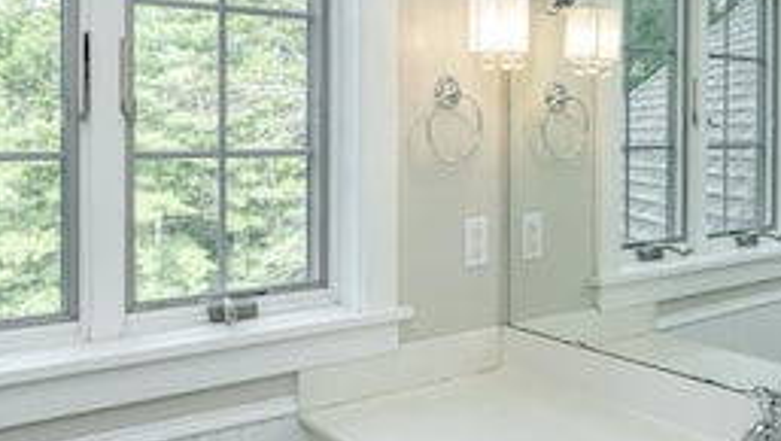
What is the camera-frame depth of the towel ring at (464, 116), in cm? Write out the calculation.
Opposite edges: (454, 75), (454, 166)
True size across the view ≈ 22.0 cm
Size in pixels = 166 - 75 = 91 px
Focal length ≈ 830 px
Depth = focal length × true size / size in pixels = 830 × 22.0 / 91 = 200.7 cm
